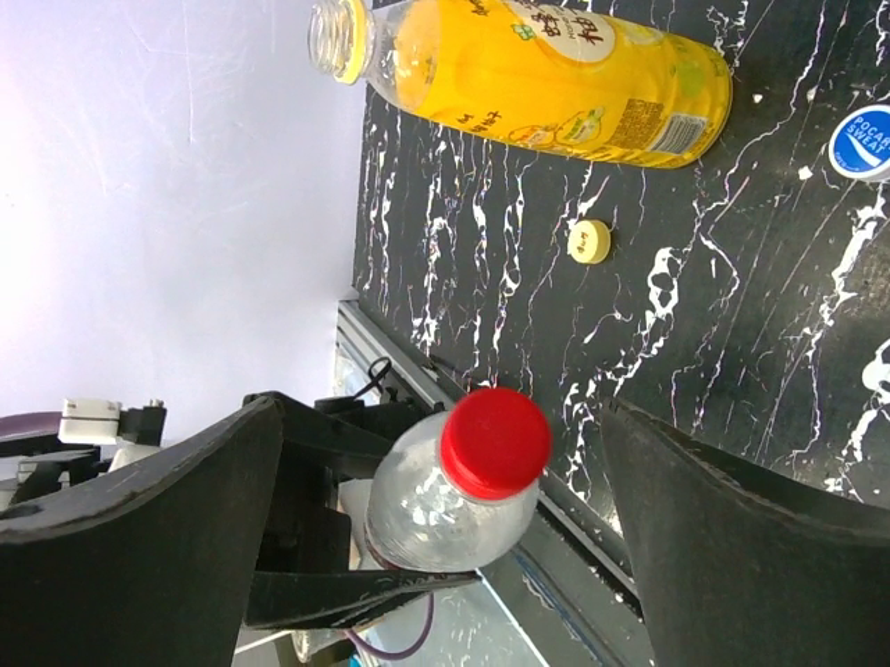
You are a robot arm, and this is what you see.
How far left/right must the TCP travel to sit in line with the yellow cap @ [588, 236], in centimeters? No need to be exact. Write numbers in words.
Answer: Right ten centimetres
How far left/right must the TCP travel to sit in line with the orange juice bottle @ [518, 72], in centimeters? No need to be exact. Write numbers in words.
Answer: Right three centimetres
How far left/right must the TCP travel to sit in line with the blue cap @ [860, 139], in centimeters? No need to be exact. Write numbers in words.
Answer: Right eighteen centimetres
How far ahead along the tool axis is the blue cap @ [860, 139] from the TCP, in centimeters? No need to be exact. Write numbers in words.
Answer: Thirteen centimetres
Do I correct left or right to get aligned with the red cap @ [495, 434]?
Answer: Right
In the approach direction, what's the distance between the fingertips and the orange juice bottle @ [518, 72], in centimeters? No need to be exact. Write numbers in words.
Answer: Fifteen centimetres
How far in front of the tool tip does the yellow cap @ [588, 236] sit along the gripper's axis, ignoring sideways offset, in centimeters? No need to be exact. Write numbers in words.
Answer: Twenty-one centimetres
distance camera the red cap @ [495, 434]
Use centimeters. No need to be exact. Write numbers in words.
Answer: Fifteen centimetres
